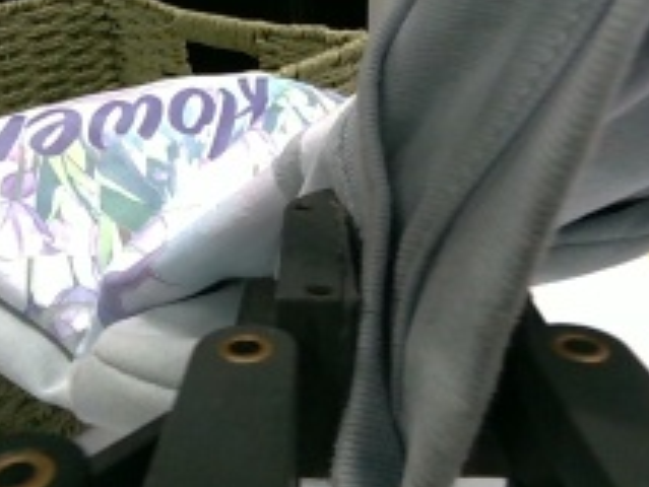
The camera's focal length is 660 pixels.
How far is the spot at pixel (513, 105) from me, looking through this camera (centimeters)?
Around 6.6 centimeters
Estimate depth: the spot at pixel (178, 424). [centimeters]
Around 6.2 centimeters
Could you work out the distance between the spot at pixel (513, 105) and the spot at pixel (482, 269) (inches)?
Around 0.7 inches
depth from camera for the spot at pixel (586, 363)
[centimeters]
Around 7.2 centimeters
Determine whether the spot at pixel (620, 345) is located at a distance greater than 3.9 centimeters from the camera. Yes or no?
Yes
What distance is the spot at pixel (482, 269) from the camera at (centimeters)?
Around 7.1 centimeters
